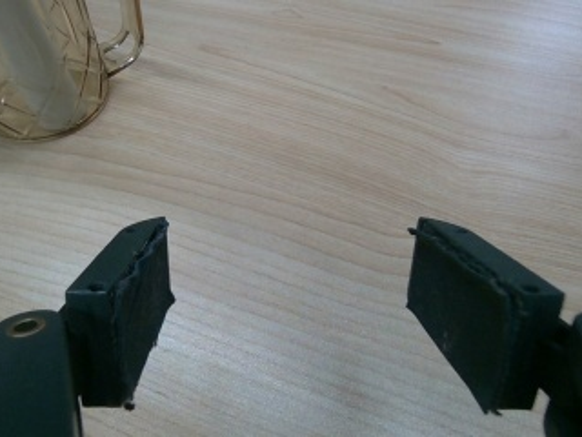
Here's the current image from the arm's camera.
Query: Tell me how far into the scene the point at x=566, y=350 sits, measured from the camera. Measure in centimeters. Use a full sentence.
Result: The camera is separated from the point at x=566, y=350 by 6.8 centimeters.
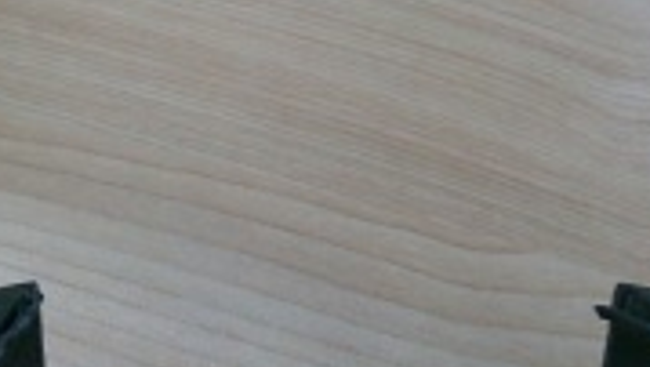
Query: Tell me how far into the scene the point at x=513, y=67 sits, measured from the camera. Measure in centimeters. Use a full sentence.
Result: The camera is separated from the point at x=513, y=67 by 21.0 centimeters.
